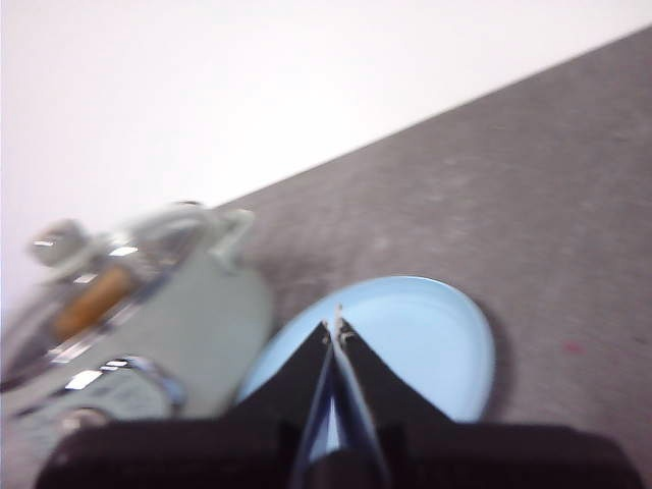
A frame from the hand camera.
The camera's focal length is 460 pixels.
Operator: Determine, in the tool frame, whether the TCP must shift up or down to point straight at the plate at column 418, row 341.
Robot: down
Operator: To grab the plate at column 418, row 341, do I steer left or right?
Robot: right
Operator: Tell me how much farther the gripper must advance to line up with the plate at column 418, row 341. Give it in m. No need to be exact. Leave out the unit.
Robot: 0.19
